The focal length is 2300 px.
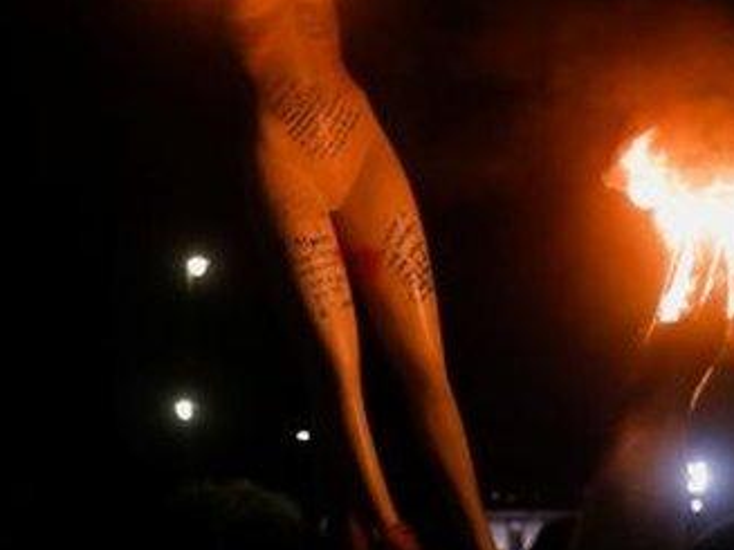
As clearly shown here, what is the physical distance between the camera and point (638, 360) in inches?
508

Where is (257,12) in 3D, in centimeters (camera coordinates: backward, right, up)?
(-1379, -66, 158)

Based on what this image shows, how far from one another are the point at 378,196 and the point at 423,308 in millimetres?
768

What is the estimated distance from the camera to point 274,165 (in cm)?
1375

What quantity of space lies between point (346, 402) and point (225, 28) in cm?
237

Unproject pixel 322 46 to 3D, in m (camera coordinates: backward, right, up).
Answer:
(-13.97, -0.27, 1.39)

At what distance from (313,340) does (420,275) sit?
33.9 inches

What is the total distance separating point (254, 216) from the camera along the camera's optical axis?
547 inches

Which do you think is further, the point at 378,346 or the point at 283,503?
the point at 283,503

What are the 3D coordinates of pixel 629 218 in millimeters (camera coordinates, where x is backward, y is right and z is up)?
(-15493, 1755, 377)

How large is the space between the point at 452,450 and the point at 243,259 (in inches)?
76.1

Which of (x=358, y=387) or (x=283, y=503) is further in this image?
(x=283, y=503)

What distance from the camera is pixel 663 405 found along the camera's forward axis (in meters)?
12.5

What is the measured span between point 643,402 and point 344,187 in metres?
2.50

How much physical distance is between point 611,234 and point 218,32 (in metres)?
6.60

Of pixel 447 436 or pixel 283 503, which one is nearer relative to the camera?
pixel 447 436

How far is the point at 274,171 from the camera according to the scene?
13.7 m

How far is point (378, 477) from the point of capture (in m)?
13.9

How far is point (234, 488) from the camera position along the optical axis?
38465mm

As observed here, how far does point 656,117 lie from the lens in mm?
14747

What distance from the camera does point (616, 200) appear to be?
15554mm
